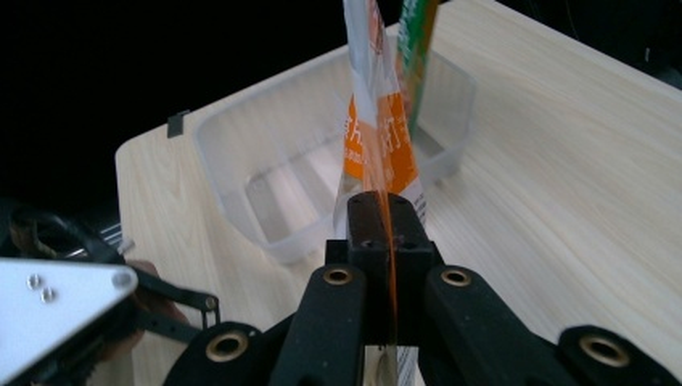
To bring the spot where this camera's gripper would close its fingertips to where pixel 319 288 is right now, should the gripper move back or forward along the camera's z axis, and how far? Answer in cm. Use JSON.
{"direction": "back", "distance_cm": 4.5}

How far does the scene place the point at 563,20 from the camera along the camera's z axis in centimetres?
123.4

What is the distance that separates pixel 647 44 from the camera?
1113mm

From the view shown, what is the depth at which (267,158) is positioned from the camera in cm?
39.1

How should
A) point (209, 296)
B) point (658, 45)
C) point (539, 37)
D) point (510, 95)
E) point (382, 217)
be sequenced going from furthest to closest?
1. point (658, 45)
2. point (539, 37)
3. point (510, 95)
4. point (209, 296)
5. point (382, 217)

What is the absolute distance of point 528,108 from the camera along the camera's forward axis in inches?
15.49

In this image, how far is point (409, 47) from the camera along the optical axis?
0.841 feet

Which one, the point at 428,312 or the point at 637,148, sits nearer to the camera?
the point at 428,312

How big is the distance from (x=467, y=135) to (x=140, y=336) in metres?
0.295

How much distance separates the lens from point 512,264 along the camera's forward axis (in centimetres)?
29.0

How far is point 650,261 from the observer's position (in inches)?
10.74

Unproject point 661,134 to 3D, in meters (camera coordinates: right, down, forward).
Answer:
(0.317, -0.058, 0.343)

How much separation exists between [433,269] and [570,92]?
42.6cm

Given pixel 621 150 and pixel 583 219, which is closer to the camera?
pixel 583 219

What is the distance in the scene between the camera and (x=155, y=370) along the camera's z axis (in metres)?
0.287

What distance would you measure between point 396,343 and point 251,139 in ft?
1.048

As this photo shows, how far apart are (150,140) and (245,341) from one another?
0.491 metres

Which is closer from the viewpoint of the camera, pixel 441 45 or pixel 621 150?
pixel 621 150

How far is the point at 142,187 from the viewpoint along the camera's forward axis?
16.53 inches

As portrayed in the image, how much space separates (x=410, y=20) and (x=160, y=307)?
250mm

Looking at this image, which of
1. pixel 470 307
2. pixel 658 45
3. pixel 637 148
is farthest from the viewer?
pixel 658 45

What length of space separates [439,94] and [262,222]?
0.221m

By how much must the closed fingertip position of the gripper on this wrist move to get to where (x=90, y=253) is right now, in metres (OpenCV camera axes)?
(-0.139, 0.025, 0.069)

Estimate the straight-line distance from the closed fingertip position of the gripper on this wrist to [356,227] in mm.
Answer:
27

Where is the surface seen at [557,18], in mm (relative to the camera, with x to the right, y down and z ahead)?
(778, -628, 1247)

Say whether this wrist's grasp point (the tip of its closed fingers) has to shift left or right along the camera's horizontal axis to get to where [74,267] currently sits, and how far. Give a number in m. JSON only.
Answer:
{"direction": "left", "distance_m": 0.116}

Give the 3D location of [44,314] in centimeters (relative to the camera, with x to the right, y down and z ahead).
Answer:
(-11.7, 4.8, 13.7)
